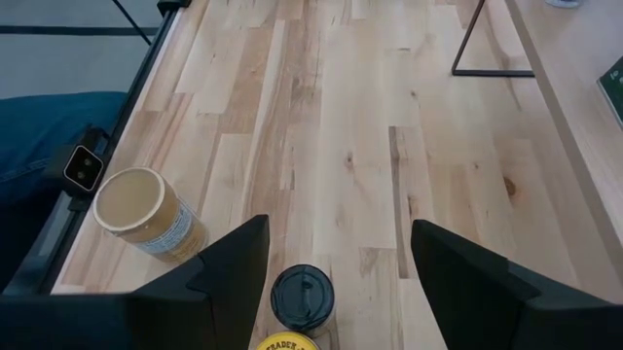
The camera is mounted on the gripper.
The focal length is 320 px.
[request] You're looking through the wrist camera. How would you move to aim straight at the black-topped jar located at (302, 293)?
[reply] 1.8 centimeters left / 9.6 centimeters down
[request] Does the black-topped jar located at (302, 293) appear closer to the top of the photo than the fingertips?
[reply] no
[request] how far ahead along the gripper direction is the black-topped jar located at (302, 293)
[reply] roughly 8.0 centimeters
